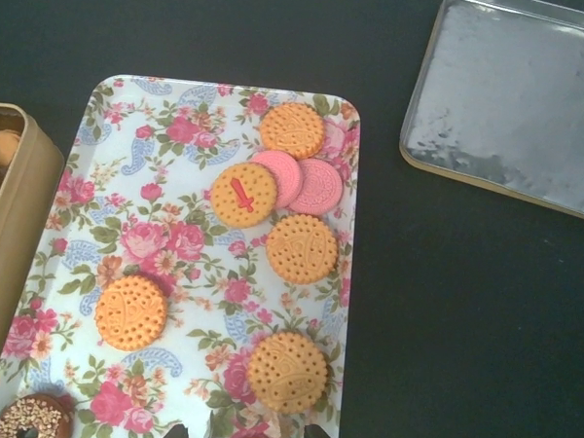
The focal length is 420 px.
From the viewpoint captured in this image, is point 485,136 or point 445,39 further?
point 445,39

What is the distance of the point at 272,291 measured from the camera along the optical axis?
28.4 cm

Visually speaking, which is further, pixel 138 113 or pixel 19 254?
pixel 138 113

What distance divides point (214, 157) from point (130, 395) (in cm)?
17.6

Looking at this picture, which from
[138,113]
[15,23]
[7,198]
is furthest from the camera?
[15,23]

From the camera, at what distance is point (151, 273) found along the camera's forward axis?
11.12 inches

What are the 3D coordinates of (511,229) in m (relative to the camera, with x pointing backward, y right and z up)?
(-0.317, 0.153, -0.007)

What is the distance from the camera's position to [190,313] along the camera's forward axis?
0.275 m

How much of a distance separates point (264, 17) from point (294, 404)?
31.8 cm

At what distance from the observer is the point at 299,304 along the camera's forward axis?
0.283 metres

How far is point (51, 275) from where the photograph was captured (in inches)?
10.88

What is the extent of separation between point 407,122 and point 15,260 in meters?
0.299

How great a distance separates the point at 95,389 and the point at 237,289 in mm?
110

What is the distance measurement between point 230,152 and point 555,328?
0.818ft

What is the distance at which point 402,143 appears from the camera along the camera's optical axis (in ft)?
1.075

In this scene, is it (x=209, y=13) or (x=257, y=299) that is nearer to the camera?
(x=257, y=299)

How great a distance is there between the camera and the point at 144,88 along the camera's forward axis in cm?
33.0

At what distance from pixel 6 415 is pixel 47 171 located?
16.1cm

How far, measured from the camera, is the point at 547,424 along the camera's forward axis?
27.1 centimetres

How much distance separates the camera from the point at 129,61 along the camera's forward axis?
0.350m

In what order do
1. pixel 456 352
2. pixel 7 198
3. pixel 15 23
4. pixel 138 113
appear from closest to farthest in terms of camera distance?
1. pixel 7 198
2. pixel 456 352
3. pixel 138 113
4. pixel 15 23

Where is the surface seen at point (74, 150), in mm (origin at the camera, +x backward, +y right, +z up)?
(-300, -164, 52)

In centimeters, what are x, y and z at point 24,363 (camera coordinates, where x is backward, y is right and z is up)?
(-25.6, -17.4, -9.5)
